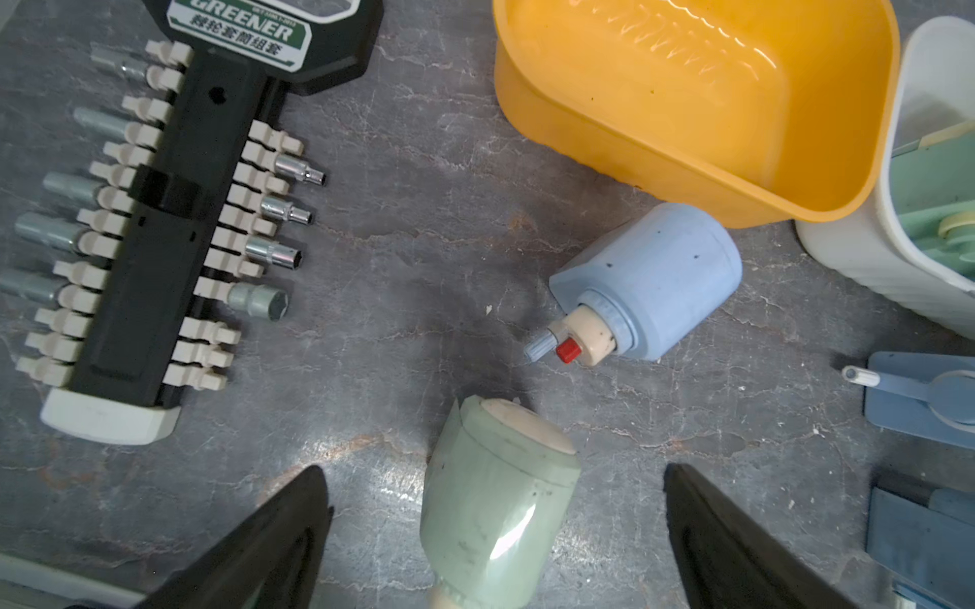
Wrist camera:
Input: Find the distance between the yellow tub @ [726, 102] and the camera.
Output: 26.0 cm.
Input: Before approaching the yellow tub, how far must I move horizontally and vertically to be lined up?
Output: 18.0 cm right / 9.4 cm up.
